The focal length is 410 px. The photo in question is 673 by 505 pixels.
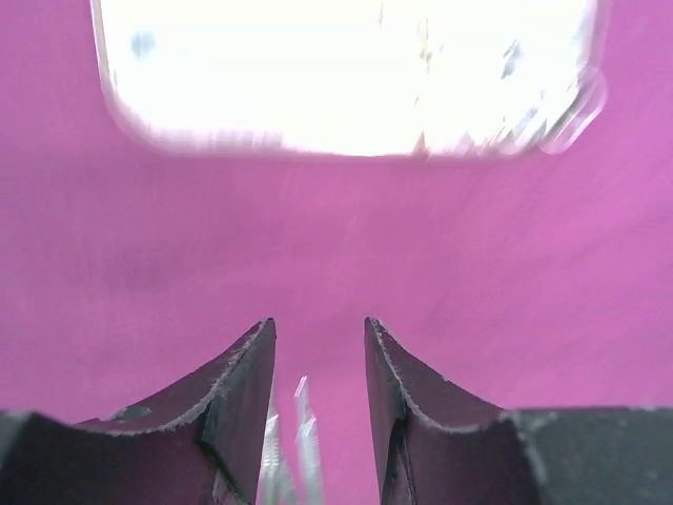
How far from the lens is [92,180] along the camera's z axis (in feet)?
0.680

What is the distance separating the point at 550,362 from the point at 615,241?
0.092 metres

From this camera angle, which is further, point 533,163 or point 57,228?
point 533,163

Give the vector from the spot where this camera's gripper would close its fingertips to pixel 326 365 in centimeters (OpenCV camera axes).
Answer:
(-0.2, 4.3, 10.4)

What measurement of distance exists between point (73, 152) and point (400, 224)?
17.6 cm

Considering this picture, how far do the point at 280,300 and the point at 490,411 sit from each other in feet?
0.594

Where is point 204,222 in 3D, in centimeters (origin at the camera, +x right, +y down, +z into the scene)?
(-7.5, -1.8, 22.2)

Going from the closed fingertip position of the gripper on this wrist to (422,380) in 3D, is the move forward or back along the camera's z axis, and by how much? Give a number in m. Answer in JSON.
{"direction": "back", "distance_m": 0.059}

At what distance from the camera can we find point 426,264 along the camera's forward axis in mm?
250

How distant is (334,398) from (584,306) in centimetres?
17.9

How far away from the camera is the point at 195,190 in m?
0.217

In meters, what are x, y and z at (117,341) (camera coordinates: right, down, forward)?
(-0.126, 0.048, 0.227)

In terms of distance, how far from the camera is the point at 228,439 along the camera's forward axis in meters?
0.079

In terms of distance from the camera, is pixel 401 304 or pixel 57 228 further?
pixel 401 304

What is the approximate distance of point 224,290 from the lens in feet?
0.760

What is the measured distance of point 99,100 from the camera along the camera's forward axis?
0.200m

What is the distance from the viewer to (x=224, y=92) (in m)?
0.209

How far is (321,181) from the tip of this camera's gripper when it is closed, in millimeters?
103

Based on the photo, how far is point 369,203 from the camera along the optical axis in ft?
0.773

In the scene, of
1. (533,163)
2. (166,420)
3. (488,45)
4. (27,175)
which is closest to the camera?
(166,420)

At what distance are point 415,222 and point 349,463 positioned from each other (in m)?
0.165

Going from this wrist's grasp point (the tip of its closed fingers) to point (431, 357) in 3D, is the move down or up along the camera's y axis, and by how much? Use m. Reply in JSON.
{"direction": "down", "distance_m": 0.041}

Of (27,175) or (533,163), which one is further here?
(533,163)

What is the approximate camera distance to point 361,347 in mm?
254

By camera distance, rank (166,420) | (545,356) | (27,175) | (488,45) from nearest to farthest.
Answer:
1. (166,420)
2. (27,175)
3. (488,45)
4. (545,356)

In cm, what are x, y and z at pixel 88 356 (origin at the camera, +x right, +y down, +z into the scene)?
(-14.2, 5.6, 22.6)

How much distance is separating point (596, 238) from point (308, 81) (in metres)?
0.209
